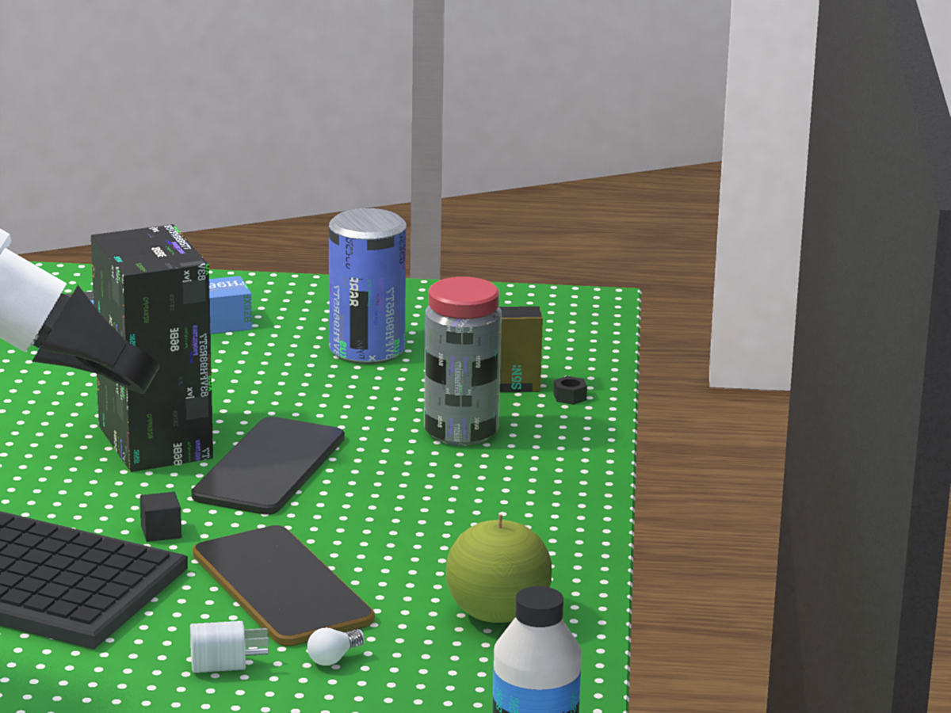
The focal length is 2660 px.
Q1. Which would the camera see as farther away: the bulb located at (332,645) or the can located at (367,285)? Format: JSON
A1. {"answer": "can"}

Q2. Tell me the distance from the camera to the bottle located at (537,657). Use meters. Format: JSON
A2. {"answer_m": 1.66}

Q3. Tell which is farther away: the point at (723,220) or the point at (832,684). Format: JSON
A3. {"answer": "point at (723,220)"}

